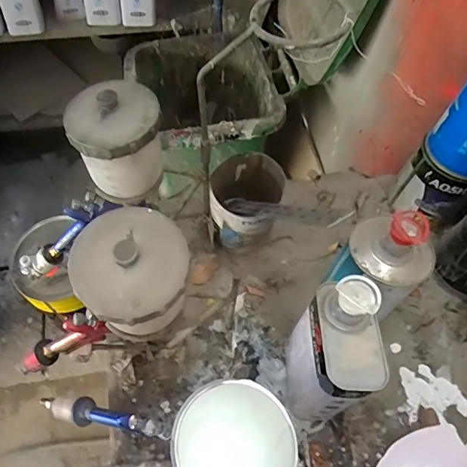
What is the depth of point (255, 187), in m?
0.598
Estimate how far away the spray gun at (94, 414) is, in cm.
54.9
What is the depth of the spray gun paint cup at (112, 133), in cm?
49.8
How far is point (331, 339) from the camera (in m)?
0.480
